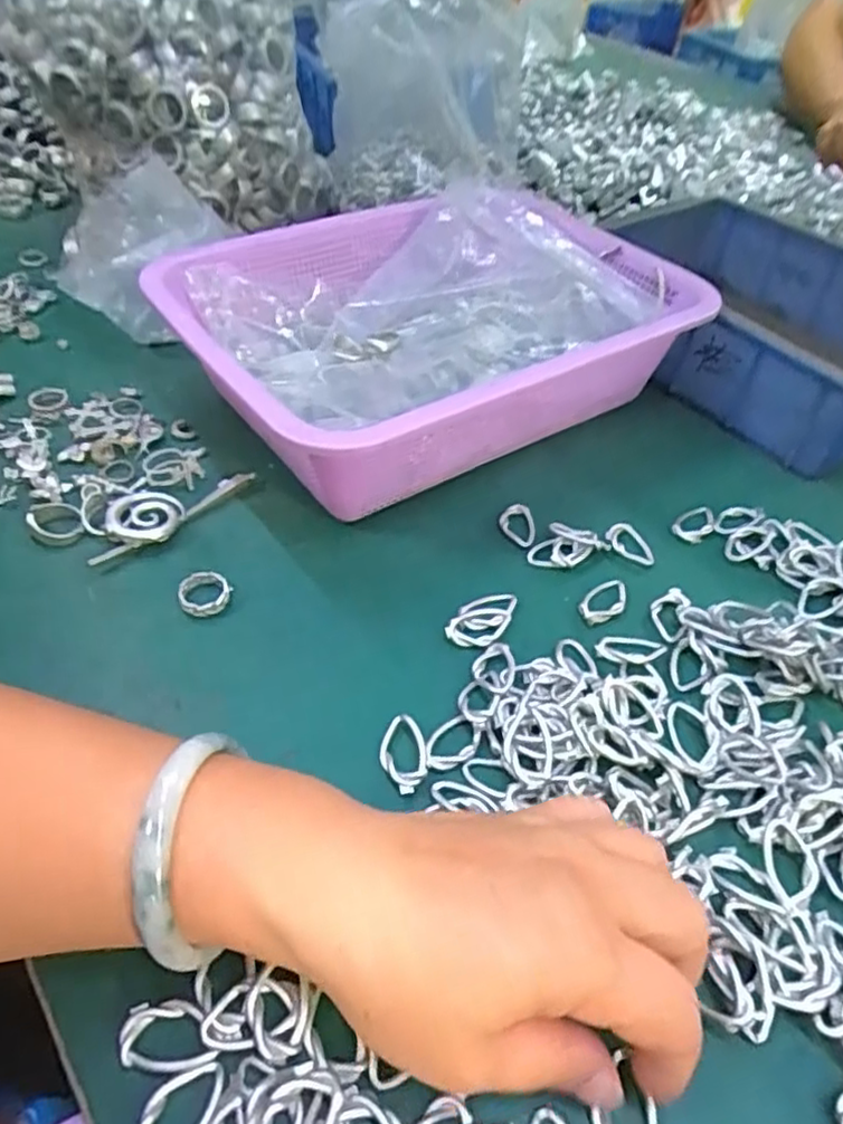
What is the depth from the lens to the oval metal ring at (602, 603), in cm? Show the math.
Edge pixels: (579, 614), (625, 590)
True size across the view ≈ 2.7 cm
Size in the image = √((625 − 579)² + (614 − 590)²) = 52 px
Focal length ≈ 720 px
Depth = focal length × true size / size in the image = 720 × 2.7 / 52 = 37.4 cm
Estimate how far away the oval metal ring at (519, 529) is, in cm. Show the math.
Edge pixels: (519, 503), (519, 547)
True size across the view ≈ 2.5 cm
Size in the image = 547 − 503 = 44 px
Depth = focal length × true size / size in the image = 720 × 2.5 / 44 = 40.9 cm
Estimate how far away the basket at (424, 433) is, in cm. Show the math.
Edge pixels: (282, 463), (705, 281)
True size across the view ≈ 29.5 cm
Size in the image = √((705 − 282)² + (463 − 281)²) = 460 px
Depth = focal length × true size / size in the image = 720 × 29.5 / 460 = 46.2 cm
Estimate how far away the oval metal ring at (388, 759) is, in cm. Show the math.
Edge pixels: (398, 715), (408, 796)
True size across the view ≈ 3.4 cm
Size in the image = √((408 − 398)² + (796 − 715)²) = 82 px
Depth = focal length × true size / size in the image = 720 × 3.4 / 82 = 29.9 cm
